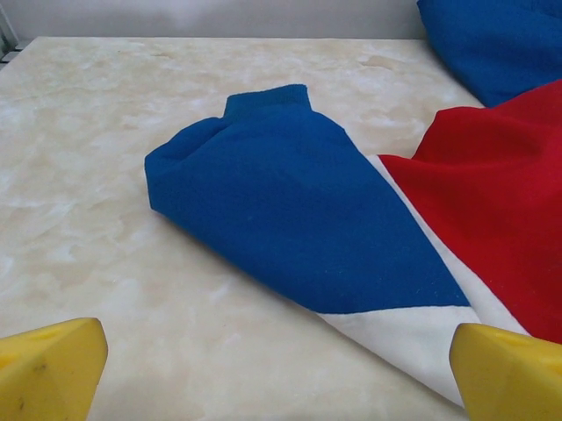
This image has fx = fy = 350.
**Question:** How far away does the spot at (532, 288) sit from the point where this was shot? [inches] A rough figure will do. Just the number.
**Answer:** 6

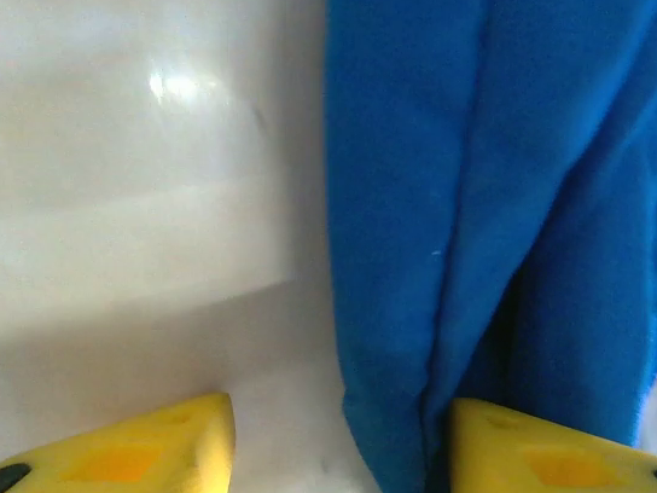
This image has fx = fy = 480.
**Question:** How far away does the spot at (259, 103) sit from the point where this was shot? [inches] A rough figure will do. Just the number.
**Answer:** 3

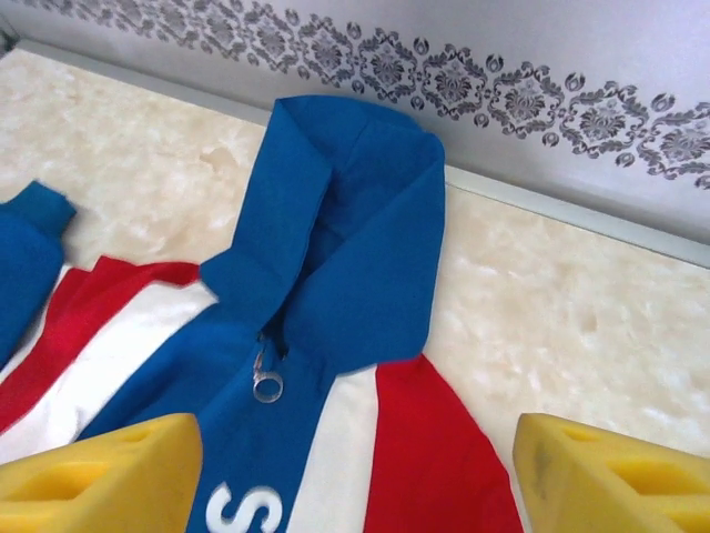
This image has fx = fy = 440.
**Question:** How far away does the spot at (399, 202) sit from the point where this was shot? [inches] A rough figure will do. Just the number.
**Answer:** 13

